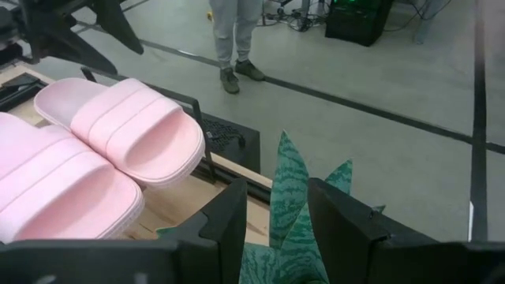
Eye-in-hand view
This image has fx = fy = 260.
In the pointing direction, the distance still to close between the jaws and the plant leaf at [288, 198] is 9.8 centimetres.
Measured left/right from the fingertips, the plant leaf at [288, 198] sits 2.0 centimetres to the right.
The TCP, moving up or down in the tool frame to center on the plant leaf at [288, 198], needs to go 6.8 centimetres down.
